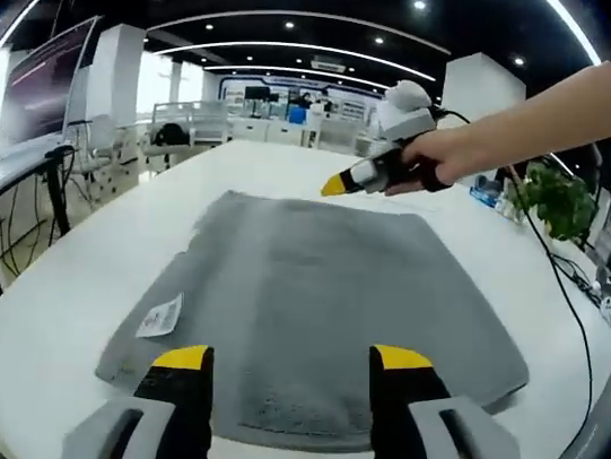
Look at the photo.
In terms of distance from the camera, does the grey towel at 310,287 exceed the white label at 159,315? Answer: Yes.
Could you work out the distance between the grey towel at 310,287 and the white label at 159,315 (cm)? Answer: About 13.8 cm.
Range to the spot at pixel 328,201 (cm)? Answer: About 44.9 cm.
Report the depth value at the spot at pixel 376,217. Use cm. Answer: About 41.2 cm.
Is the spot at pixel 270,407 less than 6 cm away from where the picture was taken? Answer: No.
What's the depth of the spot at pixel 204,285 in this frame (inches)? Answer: About 7.9 in.
